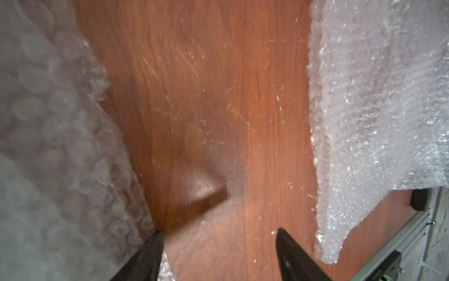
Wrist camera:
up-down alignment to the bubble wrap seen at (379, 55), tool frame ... Up: 9 centimetres
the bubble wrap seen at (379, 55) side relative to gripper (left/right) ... Right
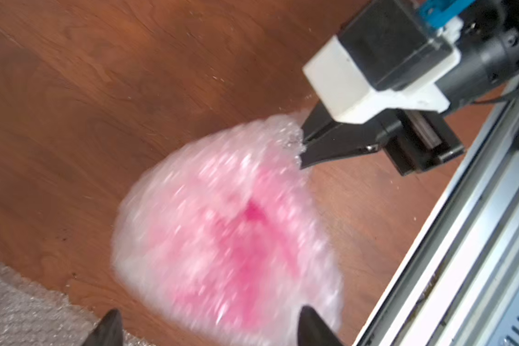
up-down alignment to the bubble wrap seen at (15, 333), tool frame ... Down: 21 centimetres
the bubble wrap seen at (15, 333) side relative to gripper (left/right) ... Left
